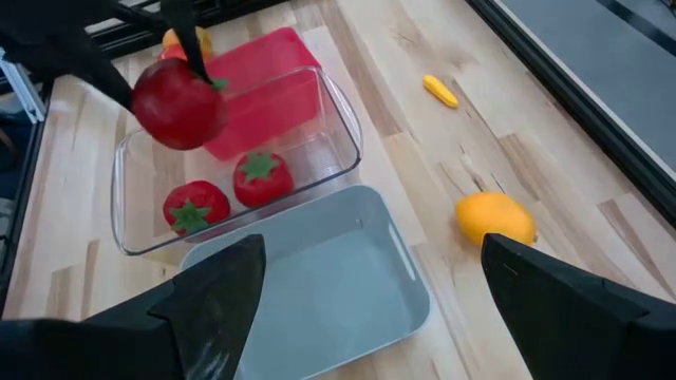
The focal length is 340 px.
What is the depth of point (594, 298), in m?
0.07
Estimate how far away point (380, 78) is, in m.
0.50
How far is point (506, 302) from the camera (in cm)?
9.3
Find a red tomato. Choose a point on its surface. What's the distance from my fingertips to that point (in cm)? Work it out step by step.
Where the fingertips would meet: at (374, 252), depth ≈ 10.9 cm
Red tomato: at (261, 177), depth ≈ 35.5 cm
Forward = object depth − fingertip depth = 35.5 − 10.9 = 24.6 cm
Right of the fingertips ≈ -9.3 cm
Down from the fingertips ≈ -3.6 cm
Distance = √(forward² + right² + down²) = √(24.6² + (-9.3)² + (-3.6)²) = 26.5 cm
